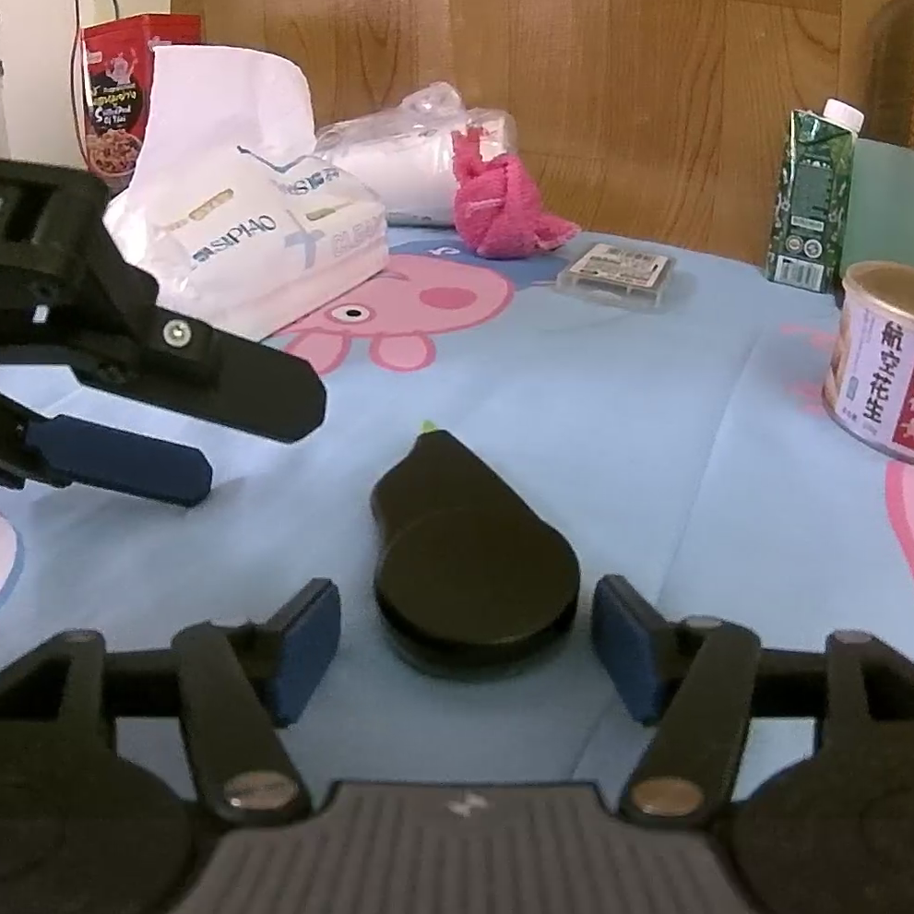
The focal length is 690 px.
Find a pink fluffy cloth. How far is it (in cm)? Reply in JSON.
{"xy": [504, 219], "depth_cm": 39.6}
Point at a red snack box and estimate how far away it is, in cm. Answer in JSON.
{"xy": [119, 47], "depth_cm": 46.8}
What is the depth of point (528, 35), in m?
0.487
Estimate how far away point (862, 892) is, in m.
0.040
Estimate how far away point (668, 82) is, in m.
0.459
